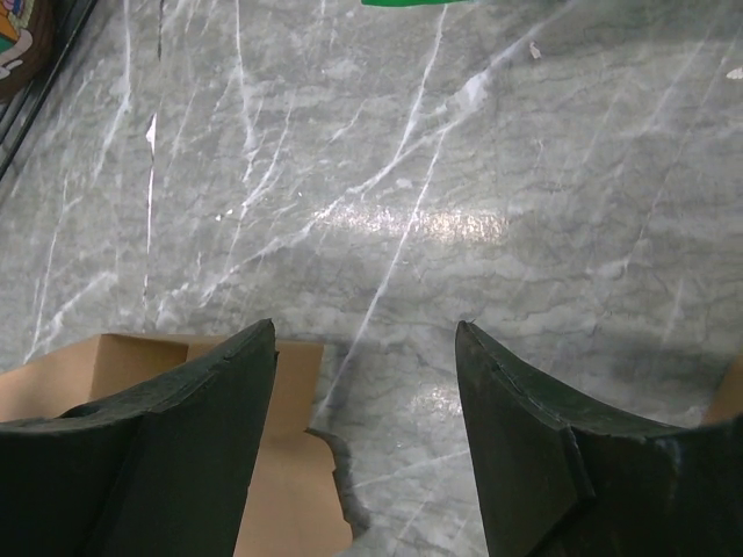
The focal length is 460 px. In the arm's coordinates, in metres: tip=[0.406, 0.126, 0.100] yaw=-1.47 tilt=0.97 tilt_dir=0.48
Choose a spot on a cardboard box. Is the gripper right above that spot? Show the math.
Cardboard box: at (293, 516)
Spot straight below the gripper: (454, 313)
Offset right in the image ≈ -0.085 m
Offset up in the image ≈ -0.115 m
Image right, in the arm's axes = (cos(yaw), sin(yaw)) = (cos(-1.47), sin(-1.47)) = (0.101, -0.995)
Image up, in the arm's axes = (-sin(yaw), cos(yaw)) = (0.995, 0.101)
Move = offset right × image right + offset up × image up = -0.085 × (0.101, -0.995) + (-0.115) × (0.995, 0.101) = (-0.123, 0.073) m
Goal = tip + move = (0.406, 0.126) + (-0.123, 0.073) = (0.283, 0.199) m
Length of the move = √((-0.123)² + 0.073²) = 0.143 m
Lined up (within 0.02 m)? 0.143 ≥ 0.02, so no
